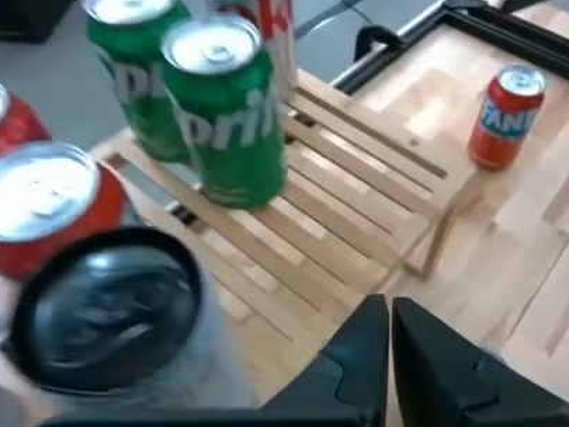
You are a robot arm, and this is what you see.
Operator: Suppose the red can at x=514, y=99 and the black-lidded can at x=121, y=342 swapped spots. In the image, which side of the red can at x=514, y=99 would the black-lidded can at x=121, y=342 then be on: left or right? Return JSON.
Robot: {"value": "right"}
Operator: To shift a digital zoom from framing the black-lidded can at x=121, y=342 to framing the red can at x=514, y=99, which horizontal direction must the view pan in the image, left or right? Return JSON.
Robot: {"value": "right"}
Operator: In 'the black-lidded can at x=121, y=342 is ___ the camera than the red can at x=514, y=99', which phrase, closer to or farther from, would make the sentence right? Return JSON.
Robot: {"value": "closer to"}
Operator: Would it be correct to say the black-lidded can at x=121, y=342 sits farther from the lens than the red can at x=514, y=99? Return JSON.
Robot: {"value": "no"}
